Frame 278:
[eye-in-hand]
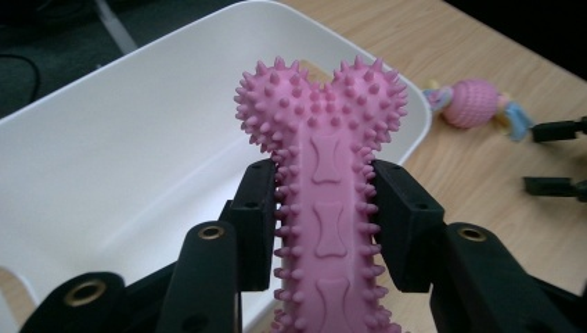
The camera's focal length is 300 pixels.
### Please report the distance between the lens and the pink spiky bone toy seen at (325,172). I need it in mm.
89 mm

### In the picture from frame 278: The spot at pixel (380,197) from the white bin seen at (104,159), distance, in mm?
229 mm

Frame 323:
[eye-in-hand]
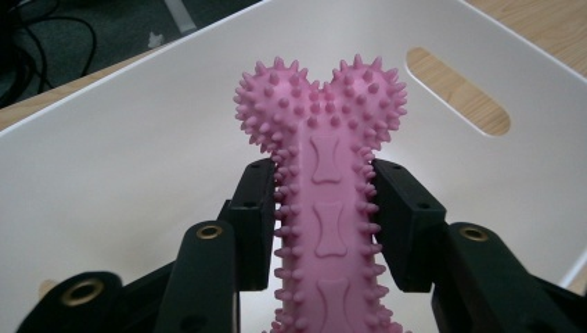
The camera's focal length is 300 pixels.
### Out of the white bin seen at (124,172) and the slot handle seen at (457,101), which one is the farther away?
the slot handle

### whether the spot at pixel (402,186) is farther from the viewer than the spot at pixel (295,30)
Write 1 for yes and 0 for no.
0

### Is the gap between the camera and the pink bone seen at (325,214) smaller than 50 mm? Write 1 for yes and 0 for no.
0

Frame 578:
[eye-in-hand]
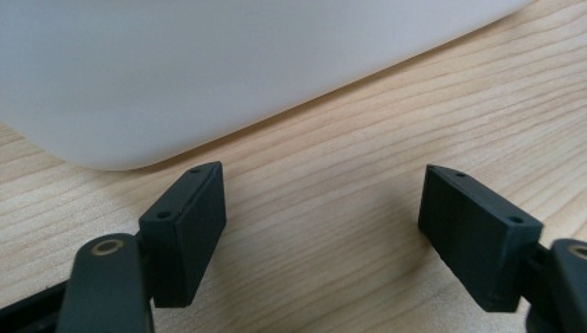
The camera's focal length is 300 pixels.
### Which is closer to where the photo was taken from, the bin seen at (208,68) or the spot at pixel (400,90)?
the bin seen at (208,68)

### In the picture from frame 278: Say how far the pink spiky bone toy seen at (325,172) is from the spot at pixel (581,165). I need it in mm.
420 mm

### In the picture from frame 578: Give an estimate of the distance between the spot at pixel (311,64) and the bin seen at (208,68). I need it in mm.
33 mm

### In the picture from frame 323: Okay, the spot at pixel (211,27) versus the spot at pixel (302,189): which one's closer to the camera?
the spot at pixel (302,189)

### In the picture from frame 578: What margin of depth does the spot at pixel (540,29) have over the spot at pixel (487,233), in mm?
94 mm

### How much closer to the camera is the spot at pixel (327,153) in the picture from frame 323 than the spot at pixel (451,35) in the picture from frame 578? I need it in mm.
41 mm

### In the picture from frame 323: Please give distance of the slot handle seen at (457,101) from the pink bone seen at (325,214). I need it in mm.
296 mm

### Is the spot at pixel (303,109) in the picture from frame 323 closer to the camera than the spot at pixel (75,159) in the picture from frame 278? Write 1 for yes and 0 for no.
1

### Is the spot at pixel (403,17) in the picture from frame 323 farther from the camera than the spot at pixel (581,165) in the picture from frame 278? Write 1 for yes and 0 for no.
0

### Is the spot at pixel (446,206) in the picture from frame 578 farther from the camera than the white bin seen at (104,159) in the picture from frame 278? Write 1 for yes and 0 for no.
0

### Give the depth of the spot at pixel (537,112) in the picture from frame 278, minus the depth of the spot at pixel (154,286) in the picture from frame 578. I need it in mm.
326 mm

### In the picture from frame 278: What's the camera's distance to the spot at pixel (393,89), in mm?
95 mm

